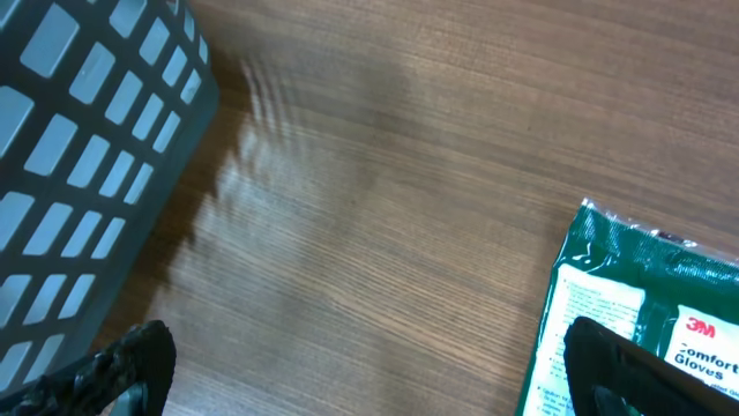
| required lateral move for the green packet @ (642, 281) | right |
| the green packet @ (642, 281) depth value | 23.5 cm |
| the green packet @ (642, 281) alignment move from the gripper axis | right 17.2 cm, then down 7.2 cm |
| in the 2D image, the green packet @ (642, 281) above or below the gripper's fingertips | above |
